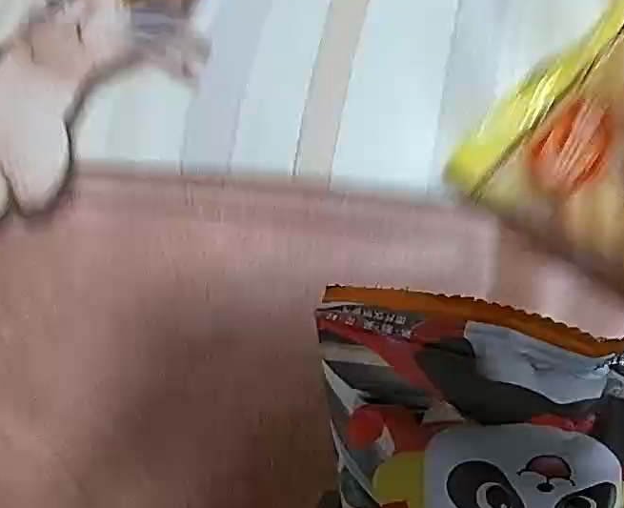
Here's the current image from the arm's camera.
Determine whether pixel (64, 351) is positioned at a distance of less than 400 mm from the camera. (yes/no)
yes
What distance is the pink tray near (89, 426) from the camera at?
about 199 mm
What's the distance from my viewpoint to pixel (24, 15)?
about 262 mm
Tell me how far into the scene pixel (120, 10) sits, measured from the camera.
about 238 mm
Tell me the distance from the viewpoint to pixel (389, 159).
about 183 mm
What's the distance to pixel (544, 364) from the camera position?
about 79 mm
